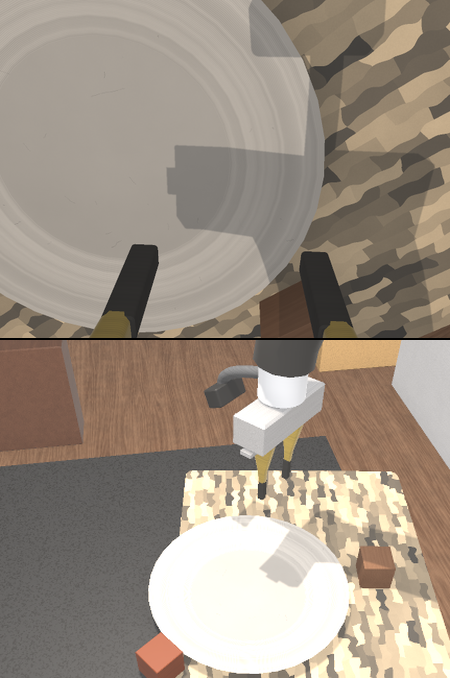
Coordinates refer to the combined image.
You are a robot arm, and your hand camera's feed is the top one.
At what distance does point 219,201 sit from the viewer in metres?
0.24

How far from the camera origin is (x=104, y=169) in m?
0.24

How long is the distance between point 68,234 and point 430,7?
0.852 ft

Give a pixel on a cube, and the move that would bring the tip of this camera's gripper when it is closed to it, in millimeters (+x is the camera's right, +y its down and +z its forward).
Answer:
[285, 314], offset (40, 71, 138)

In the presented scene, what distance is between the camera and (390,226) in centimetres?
25.1

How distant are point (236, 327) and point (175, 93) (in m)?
0.19

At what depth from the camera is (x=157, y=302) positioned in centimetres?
27.1

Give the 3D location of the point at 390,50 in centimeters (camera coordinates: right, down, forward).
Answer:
(9.0, -6.5, 20.5)

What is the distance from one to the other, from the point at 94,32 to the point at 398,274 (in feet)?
0.83

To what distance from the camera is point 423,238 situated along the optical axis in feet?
0.83

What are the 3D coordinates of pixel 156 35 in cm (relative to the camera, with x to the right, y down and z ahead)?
(-3.7, -7.2, 20.2)

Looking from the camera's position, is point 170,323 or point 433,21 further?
point 170,323

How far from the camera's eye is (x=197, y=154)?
0.762 ft

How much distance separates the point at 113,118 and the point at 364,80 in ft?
0.48

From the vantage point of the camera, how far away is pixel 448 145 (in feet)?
0.74

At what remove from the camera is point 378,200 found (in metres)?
0.24

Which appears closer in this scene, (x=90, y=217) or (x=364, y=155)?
(x=364, y=155)

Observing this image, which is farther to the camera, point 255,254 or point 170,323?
point 170,323

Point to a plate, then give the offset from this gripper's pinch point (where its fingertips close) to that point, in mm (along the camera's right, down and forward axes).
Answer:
[152, 153], offset (-46, -37, 115)
